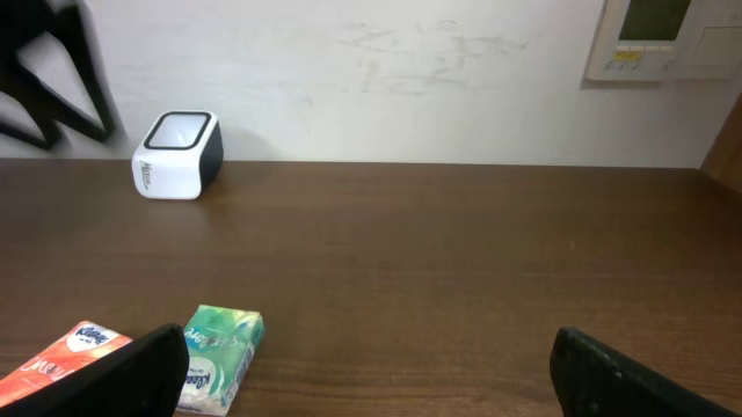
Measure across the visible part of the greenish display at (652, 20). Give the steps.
Physical size ~ 8.2 cm
Edge pixels: (625, 20), (683, 20)
Apparent size = 683 - 625 = 58 px
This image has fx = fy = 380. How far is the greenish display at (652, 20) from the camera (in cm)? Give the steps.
Depth = focal length * physical size / apparent size = 380 * 8.2 / 58 = 53.7 cm
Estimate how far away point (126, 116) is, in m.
0.598
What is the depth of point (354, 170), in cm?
60.5
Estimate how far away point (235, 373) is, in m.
0.252
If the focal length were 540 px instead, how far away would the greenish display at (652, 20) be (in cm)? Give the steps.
Depth = focal length * physical size / apparent size = 540 * 8.2 / 58 = 76.3 cm
